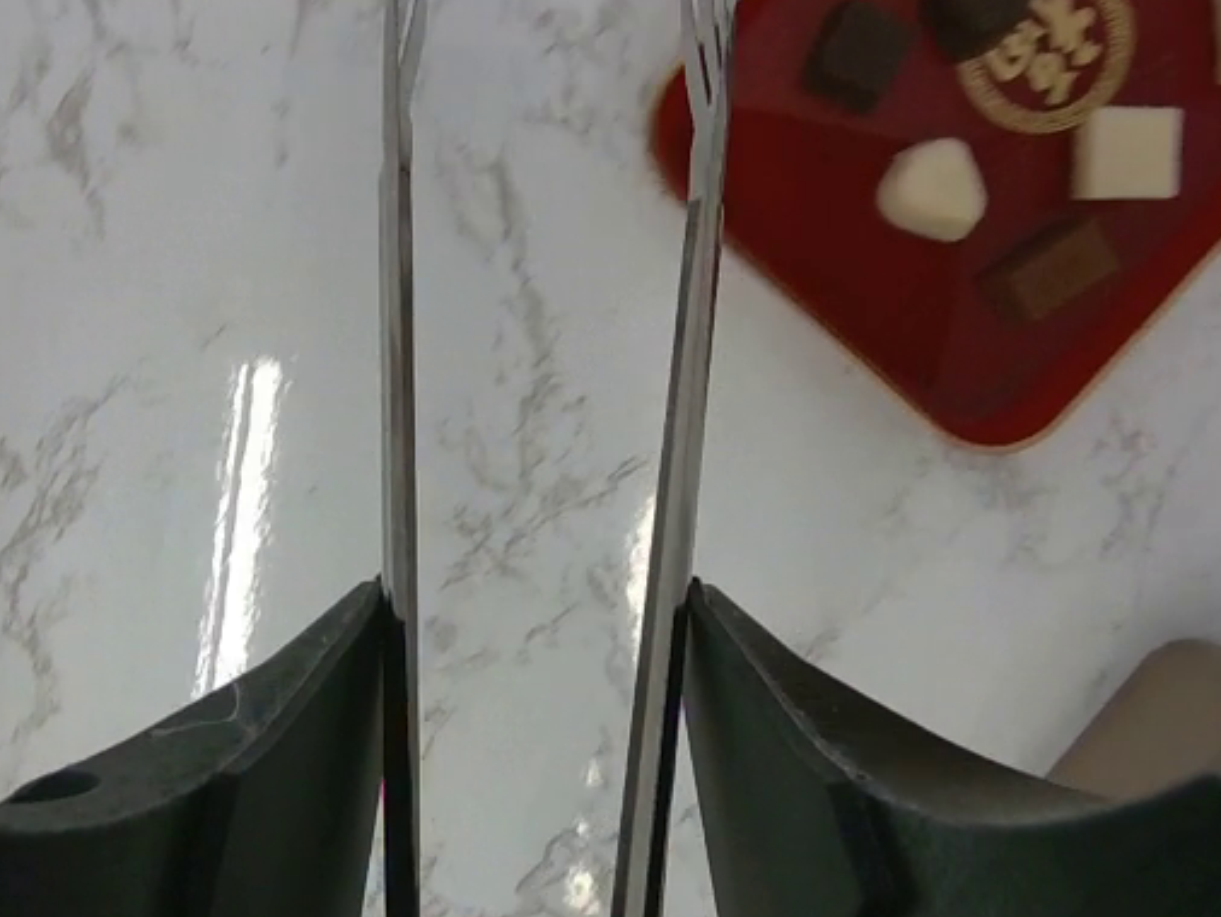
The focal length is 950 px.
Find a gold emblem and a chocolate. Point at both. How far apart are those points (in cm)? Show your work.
Gold emblem: pixel (1062, 61), depth ≈ 30.2 cm
Chocolate: pixel (865, 47), depth ≈ 29.0 cm
Gap in the image plane ≈ 6.9 cm
Depth gap = 30.2 − 29.0 = 1.2 cm
Straight-line distance = √(gap in the image plane² + depth gap²) = √(6.9² + 1.2²) = 7.0 cm
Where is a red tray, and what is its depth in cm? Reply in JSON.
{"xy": [896, 295], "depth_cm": 31.5}
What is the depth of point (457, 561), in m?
0.332
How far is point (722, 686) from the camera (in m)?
0.110
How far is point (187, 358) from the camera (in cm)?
32.4
